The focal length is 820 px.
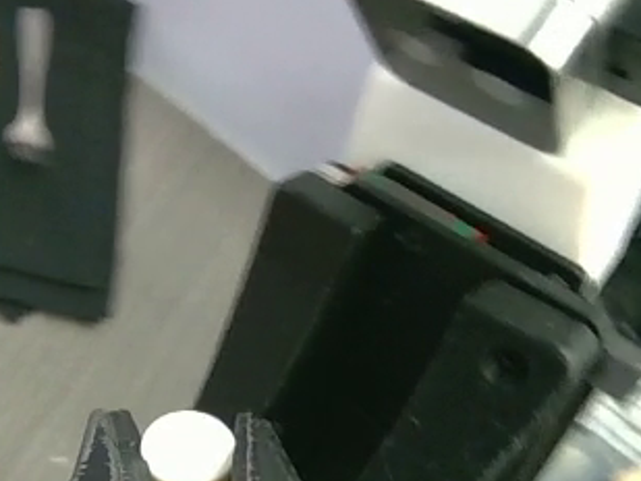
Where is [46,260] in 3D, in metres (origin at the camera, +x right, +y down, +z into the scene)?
(-0.194, 0.013, 0.561)

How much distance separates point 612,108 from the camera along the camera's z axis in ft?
0.503

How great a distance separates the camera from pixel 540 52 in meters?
0.127

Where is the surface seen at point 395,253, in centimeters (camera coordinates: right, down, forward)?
(1.5, 0.3, 16.9)

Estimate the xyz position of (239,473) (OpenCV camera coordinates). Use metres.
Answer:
(-0.011, 0.032, 0.109)

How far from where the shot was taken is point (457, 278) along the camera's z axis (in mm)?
163

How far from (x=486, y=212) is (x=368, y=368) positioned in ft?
0.135

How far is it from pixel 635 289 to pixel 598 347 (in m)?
0.091

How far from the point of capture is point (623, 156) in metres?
0.156

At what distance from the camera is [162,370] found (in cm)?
58.0

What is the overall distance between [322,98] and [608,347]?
0.630m

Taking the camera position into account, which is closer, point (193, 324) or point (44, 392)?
point (44, 392)

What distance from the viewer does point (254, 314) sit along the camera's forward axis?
0.560 feet

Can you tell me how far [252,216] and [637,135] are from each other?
57.9 cm

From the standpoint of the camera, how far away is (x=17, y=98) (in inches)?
24.87

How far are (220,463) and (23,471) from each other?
416mm

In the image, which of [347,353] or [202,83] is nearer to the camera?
[347,353]

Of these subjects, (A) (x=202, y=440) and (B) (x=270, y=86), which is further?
(B) (x=270, y=86)

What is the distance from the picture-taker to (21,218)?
1.872 ft

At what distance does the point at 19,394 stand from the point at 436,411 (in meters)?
0.420

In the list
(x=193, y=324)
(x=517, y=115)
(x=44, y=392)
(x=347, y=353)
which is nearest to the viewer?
(x=517, y=115)

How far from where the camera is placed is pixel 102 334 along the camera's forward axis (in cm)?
56.6

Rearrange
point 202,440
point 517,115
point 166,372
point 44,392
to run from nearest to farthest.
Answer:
point 202,440 < point 517,115 < point 44,392 < point 166,372
